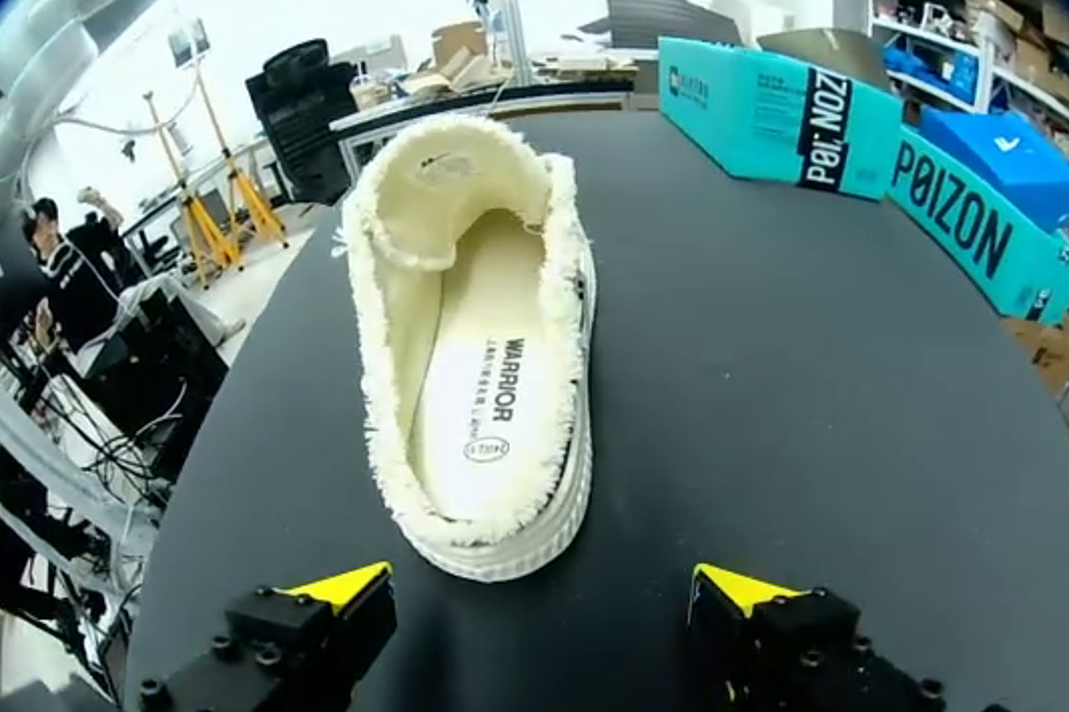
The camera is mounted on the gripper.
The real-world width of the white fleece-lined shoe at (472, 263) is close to 8 cm.
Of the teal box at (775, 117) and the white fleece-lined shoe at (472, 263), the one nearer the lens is the white fleece-lined shoe.
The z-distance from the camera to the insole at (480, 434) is 16 cm.
